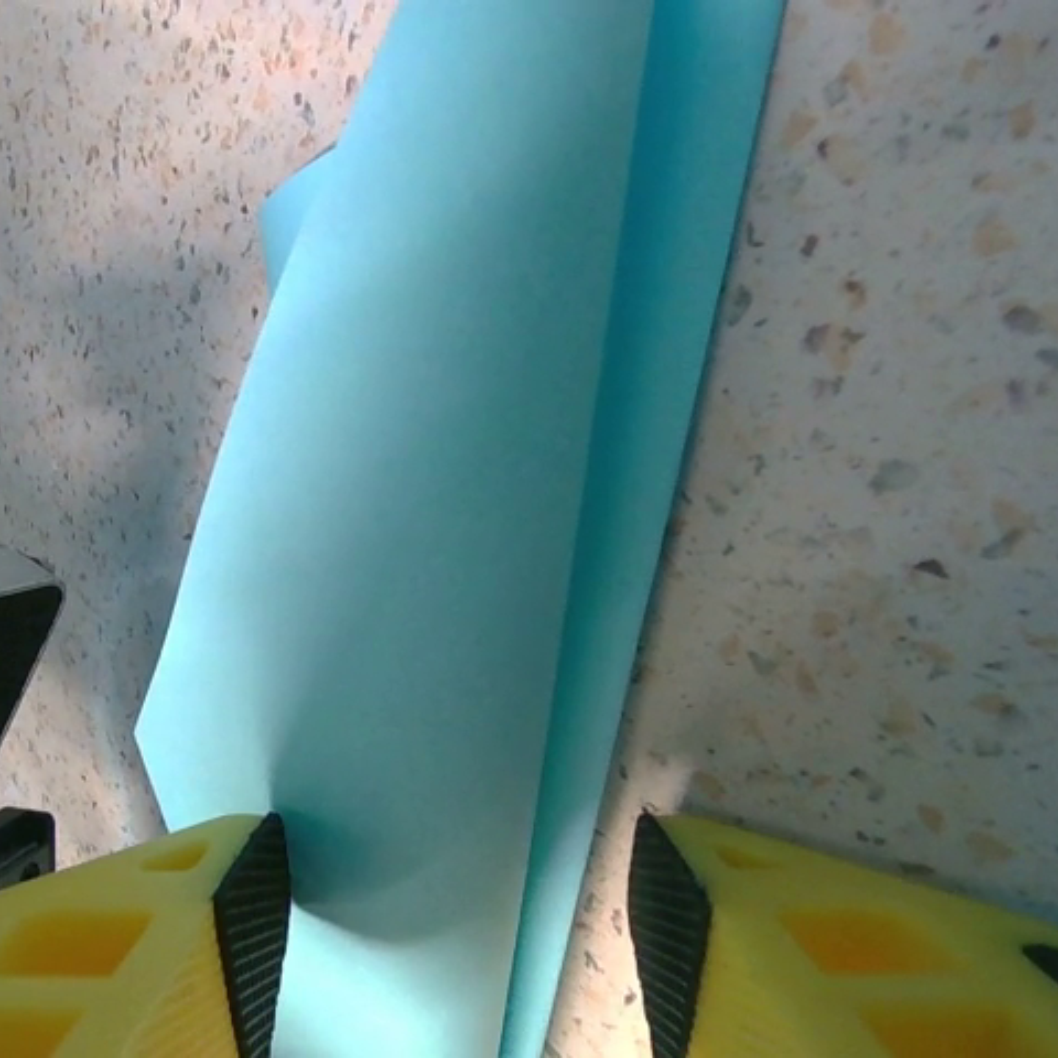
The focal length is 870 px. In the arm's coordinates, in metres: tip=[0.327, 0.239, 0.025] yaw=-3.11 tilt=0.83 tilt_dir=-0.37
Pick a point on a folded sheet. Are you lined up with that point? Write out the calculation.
Folded sheet: at (466, 441)
Where the gripper would land if lowered vertically: (494, 839)
Offset right in the picture ~ -0.001 m
Offset up in the picture ~ 0.045 m
Picture right, in the arm's axes = (cos(yaw), sin(yaw)) = (cos(-3.11), sin(-3.11)) = (-1.000, -0.032)
Picture up, in the arm's axes = (-sin(yaw), cos(yaw)) = (0.032, -1.000)
Move = offset right * picture right + offset up * picture up = -0.001 * (-1.000, -0.032) + 0.045 * (0.032, -1.000) = (0.002, -0.045) m
New position = tip + move = (0.327, 0.239) + (0.002, -0.045) = (0.329, 0.194) m
Distance to move = sqrt(0.002**2 + (-0.045)**2) = 0.045 m
Lined up (within 0.02 m)? 0.045 >= 0.02, so no
